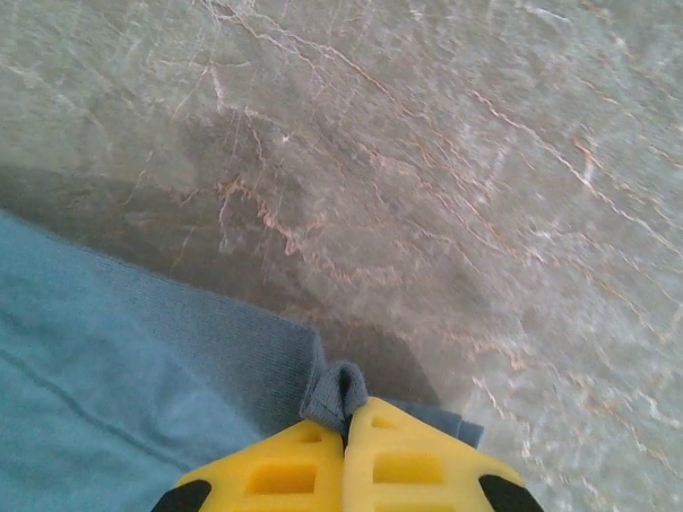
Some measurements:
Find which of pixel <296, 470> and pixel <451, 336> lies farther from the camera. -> Pixel <451, 336>.
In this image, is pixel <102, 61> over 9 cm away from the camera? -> Yep.
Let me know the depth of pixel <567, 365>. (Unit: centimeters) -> Roughly 22.4 cm.
